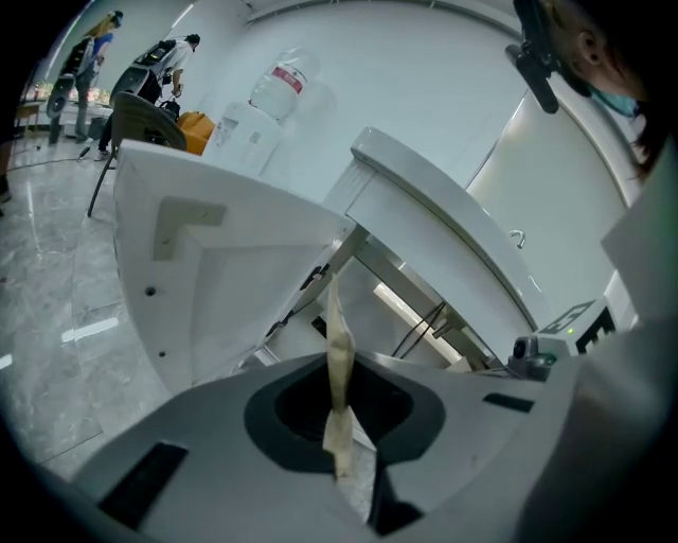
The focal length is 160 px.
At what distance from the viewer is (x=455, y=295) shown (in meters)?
0.24

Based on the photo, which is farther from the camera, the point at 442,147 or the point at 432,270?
the point at 442,147

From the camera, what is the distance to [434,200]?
197mm

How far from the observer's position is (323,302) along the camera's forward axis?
865 mm

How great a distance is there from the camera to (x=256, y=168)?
811mm

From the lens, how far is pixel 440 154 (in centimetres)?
60.0

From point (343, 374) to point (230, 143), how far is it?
1032 millimetres

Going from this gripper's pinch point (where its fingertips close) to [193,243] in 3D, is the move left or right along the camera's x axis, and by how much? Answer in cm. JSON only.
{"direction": "left", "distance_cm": 9.1}

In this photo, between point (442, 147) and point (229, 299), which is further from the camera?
point (442, 147)

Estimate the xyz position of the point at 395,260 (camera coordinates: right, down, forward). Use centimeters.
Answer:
(25.0, -5.4, 68.1)

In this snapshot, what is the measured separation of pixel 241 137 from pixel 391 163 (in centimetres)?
87.9

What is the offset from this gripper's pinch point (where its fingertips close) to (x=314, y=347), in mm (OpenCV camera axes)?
(-99, 221, 444)

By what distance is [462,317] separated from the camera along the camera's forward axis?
0.784 feet

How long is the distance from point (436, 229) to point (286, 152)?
0.99 m

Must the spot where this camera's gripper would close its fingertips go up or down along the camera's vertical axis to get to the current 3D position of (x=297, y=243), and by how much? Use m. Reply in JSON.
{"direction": "up", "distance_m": 0.086}

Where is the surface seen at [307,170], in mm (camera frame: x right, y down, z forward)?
(-172, -571, 795)

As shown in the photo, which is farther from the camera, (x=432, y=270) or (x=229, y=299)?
(x=432, y=270)

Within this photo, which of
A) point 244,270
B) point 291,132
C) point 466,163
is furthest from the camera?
point 291,132

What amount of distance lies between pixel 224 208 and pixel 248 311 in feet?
0.56

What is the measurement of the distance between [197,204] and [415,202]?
0.27 m

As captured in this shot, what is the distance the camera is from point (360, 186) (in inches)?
9.86

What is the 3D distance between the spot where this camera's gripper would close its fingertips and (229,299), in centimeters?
13.1

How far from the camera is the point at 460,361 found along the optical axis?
0.46 m

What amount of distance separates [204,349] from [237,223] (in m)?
0.20

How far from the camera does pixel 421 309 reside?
659 millimetres

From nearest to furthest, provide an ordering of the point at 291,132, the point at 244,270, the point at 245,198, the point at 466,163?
the point at 245,198
the point at 244,270
the point at 466,163
the point at 291,132

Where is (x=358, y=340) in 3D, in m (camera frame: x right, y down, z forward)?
(0.110, 0.379, 0.845)
